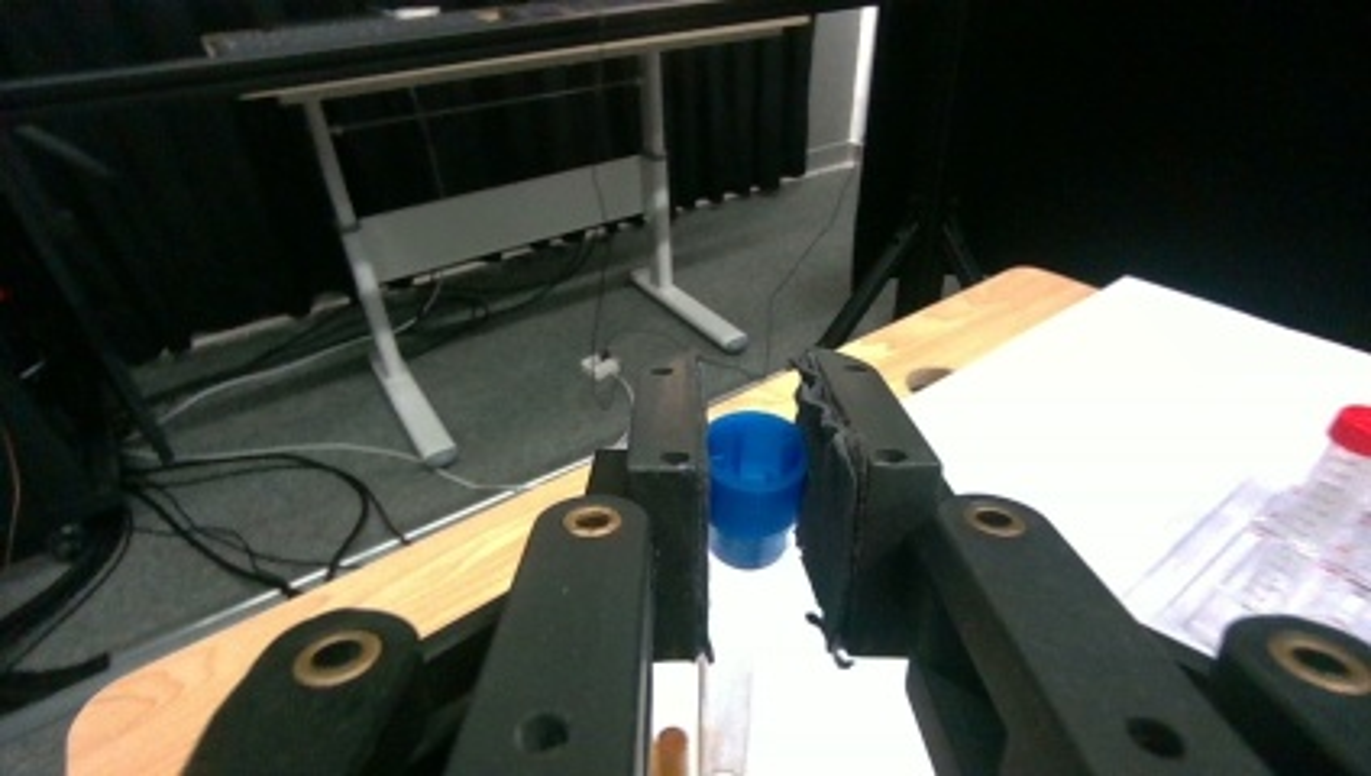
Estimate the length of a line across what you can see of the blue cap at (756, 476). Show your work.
True size ≈ 2.2 cm
Edges: (756, 412), (756, 567)
Size in the image = 567 - 412 = 155 px
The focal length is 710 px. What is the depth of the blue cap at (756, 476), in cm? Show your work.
Depth = focal length * true size / size in the image = 710 * 2.2 / 155 = 10.1 cm
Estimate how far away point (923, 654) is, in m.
0.076
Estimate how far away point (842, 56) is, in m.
2.613
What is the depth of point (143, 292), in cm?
171.5
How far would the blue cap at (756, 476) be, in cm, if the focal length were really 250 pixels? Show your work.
Depth = focal length * true size / size in the image = 250 * 2.2 / 155 = 3.5 cm
